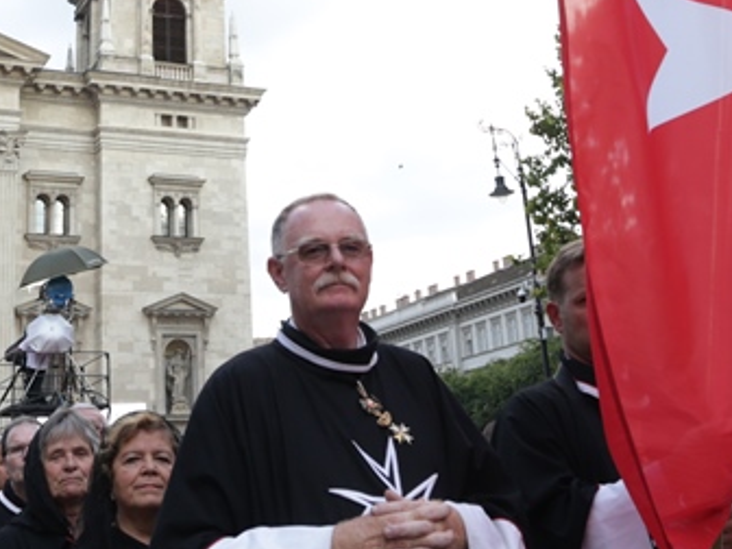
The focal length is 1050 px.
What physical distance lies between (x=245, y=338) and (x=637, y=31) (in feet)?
110

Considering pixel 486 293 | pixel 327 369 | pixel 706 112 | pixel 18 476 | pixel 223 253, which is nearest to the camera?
pixel 706 112

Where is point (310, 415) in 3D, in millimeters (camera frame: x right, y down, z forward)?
(-143, 370, 2736)

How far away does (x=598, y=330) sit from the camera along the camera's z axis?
207cm

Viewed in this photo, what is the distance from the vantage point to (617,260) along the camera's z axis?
2.12 m

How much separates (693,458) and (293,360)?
3.98ft

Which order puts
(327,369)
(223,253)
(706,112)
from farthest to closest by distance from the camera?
1. (223,253)
2. (327,369)
3. (706,112)

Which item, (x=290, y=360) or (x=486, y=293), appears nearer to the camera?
(x=290, y=360)

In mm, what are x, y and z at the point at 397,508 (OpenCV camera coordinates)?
(74, 542, 2396)

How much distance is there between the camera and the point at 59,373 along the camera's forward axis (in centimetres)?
2353

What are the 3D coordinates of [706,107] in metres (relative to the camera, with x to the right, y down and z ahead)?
(0.74, -0.36, 2.27)

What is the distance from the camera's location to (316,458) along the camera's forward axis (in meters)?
2.64

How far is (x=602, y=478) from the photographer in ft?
9.61

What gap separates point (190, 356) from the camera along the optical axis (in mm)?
34983

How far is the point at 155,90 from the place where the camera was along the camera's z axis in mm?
36594

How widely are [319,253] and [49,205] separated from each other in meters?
34.2

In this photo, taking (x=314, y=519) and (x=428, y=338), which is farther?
(x=428, y=338)

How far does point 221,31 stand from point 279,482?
38.0m

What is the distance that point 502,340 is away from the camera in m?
65.3

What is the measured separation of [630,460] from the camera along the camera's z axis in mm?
1976

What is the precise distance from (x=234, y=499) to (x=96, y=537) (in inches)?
42.7

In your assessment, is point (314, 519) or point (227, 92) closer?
point (314, 519)

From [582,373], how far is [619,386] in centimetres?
110
